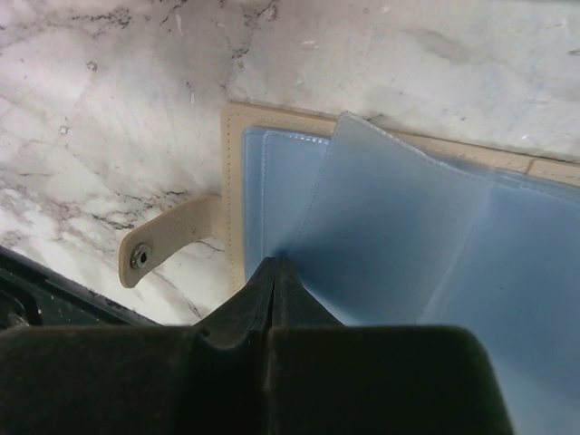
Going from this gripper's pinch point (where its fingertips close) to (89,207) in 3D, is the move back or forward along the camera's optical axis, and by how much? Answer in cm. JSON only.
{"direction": "forward", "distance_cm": 4.8}

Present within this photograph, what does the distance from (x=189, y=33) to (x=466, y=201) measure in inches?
4.38

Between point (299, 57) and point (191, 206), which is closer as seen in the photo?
point (299, 57)

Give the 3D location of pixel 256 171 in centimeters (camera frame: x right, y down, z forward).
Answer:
(-1.4, -1.9, 14.1)

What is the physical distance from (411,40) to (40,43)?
0.16 metres

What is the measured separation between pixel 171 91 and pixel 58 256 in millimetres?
164

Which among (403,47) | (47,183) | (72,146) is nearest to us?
(403,47)

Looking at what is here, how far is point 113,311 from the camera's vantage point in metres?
0.26

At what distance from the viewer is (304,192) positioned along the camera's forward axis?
13.6 cm

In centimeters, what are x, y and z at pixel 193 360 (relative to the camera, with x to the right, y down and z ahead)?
(-1.0, 1.4, 3.5)

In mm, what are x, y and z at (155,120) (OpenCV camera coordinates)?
(-58, -42, 151)

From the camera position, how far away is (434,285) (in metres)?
0.13

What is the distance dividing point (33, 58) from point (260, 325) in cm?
17.0

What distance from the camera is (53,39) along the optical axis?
152 mm

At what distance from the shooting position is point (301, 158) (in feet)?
0.43

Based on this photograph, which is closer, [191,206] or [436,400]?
[436,400]

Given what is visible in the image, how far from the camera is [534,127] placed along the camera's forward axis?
98 millimetres

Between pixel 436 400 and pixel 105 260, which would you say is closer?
pixel 436 400

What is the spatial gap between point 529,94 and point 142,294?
213 millimetres

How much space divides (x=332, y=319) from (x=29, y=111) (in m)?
0.19

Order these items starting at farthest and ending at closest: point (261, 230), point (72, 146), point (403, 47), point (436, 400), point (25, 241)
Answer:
point (25, 241), point (72, 146), point (261, 230), point (403, 47), point (436, 400)

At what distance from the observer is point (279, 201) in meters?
0.14

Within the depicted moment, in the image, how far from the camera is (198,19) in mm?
122

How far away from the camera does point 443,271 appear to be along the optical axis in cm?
12.7

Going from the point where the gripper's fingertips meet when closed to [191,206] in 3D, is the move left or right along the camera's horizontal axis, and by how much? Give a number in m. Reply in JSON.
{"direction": "left", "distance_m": 0.037}

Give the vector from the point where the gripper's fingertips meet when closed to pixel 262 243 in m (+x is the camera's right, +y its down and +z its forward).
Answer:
(-0.007, -0.009, 0.006)

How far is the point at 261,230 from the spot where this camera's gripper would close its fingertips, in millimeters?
17
